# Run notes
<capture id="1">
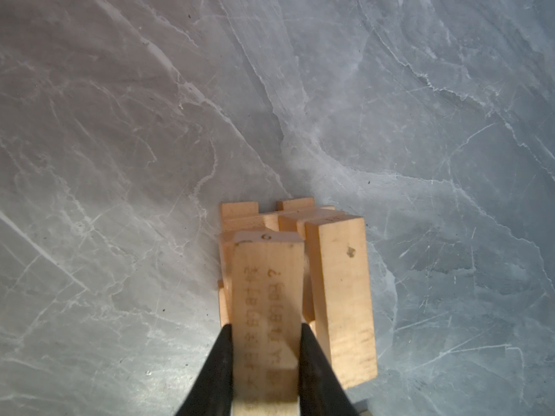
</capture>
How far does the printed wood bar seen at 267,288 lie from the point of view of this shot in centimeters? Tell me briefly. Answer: Looks like 8.0 centimetres.
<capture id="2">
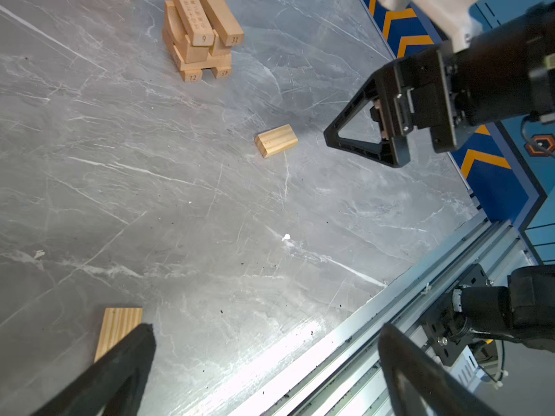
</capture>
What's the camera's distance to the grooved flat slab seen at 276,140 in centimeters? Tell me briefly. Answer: I'd say 33.1 centimetres.
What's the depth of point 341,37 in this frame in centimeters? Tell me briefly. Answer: Point 341,37 sits about 51.3 centimetres away.
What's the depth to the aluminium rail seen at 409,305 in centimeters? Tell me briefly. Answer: Looks like 37.0 centimetres.
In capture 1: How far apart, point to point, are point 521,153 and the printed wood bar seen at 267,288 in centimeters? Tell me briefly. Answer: approx 32.5 centimetres
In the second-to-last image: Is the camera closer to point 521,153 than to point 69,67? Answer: No.
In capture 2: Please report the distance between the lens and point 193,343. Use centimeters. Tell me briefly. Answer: Looks like 23.0 centimetres.
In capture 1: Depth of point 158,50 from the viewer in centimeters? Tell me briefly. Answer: About 14.7 centimetres from the camera.
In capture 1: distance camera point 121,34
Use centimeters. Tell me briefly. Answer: Somewhere near 14.0 centimetres.
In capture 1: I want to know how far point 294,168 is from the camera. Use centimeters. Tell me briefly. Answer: Maybe 18.0 centimetres.
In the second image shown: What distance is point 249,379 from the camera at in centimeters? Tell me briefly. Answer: Depth: 24.3 centimetres.
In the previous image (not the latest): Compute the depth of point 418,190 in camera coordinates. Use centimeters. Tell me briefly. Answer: It's roughly 21.8 centimetres from the lens.
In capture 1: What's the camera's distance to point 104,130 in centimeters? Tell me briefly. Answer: The depth is 14.0 centimetres.
